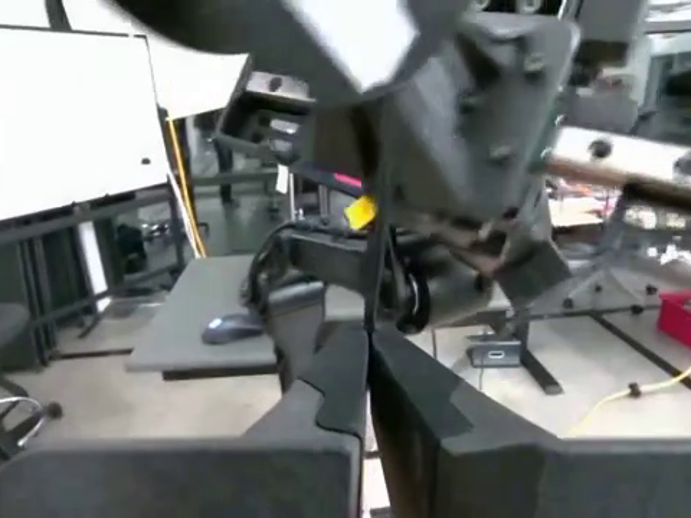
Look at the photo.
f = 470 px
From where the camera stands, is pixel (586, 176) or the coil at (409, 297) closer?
pixel (586, 176)
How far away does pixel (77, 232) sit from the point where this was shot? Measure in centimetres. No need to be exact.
270 centimetres
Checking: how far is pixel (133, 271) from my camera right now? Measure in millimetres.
3195 millimetres
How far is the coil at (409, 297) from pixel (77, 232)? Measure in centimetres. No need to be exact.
293 centimetres
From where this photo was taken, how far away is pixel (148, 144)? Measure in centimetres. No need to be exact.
277 centimetres
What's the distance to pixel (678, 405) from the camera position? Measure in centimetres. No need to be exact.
211 centimetres
